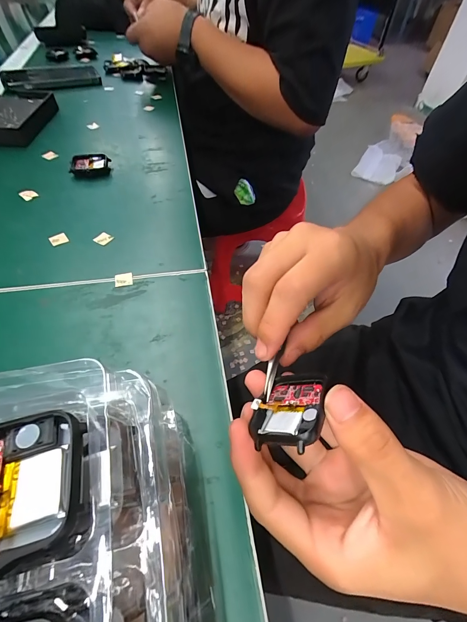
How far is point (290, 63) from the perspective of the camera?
0.44m

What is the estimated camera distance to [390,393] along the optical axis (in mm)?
323

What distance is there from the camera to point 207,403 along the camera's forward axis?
0.20m

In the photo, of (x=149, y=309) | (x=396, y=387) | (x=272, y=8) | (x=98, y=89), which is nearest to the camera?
(x=149, y=309)

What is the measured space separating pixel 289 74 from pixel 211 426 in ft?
1.68

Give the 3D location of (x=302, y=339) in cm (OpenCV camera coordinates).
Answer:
(4.4, 1.8, 18.8)

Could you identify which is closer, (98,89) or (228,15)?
(228,15)

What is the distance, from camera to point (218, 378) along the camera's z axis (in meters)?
0.21

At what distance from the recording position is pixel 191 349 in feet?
0.75

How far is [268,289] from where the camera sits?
0.570 ft

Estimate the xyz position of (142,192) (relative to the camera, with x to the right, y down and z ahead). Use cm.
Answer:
(-11.6, -15.2, 37.7)

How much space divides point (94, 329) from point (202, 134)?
55.2cm

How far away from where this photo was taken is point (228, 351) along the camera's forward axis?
1031mm

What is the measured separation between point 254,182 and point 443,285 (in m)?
0.54

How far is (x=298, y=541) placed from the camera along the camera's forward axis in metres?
0.14

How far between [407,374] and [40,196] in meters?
0.46

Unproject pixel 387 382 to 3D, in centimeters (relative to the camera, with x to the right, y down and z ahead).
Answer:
(17.3, 8.1, 33.1)

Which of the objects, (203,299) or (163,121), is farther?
(163,121)

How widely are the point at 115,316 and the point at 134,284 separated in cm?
3.6

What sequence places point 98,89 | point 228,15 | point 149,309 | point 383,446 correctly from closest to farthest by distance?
point 383,446 → point 149,309 → point 228,15 → point 98,89

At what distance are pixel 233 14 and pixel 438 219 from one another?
1.482 feet

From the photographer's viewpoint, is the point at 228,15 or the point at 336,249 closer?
the point at 336,249

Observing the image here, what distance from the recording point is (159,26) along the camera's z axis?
51.1cm
